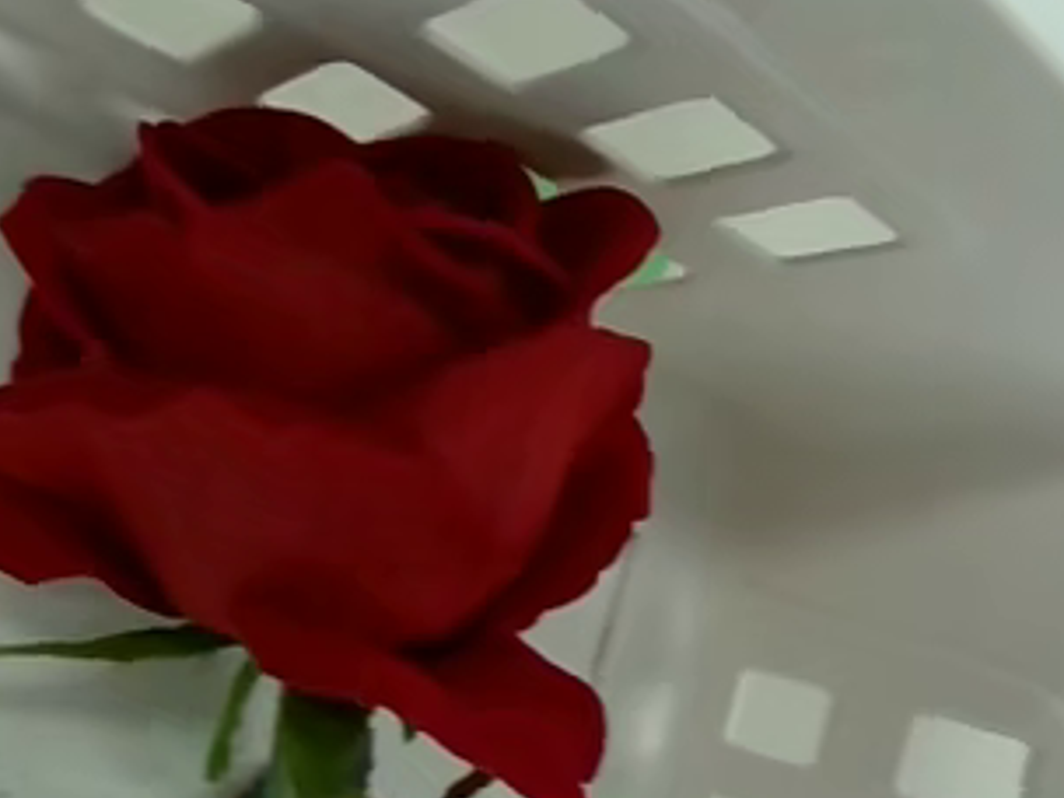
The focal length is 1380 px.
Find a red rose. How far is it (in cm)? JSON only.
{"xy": [376, 428], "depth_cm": 14.0}
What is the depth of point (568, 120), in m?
0.167
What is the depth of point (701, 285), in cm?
20.8
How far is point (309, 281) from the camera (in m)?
0.141
